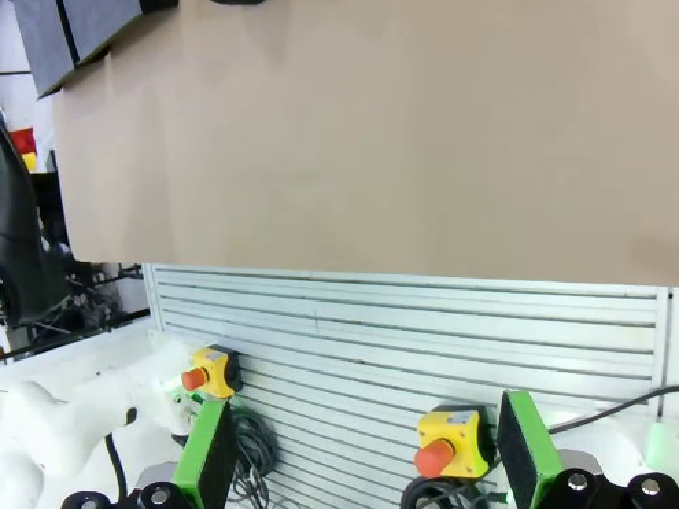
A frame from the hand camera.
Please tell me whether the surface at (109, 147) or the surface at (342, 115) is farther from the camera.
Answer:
the surface at (109, 147)
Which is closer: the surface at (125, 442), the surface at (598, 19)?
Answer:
the surface at (598, 19)
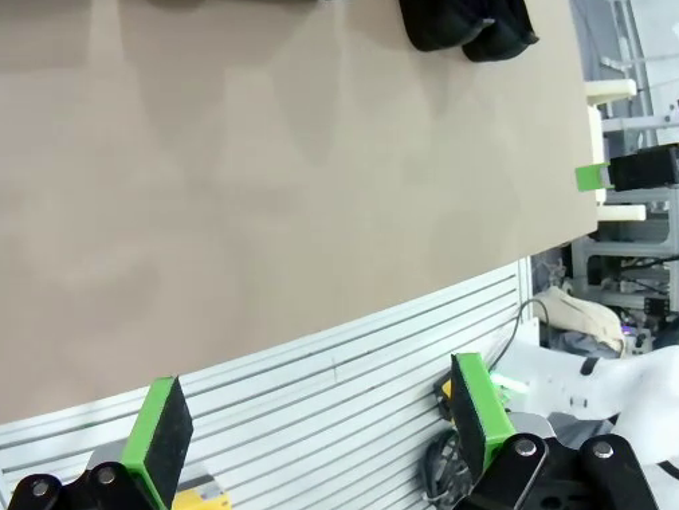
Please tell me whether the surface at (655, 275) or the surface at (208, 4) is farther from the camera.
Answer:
the surface at (655, 275)
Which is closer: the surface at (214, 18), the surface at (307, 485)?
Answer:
the surface at (214, 18)
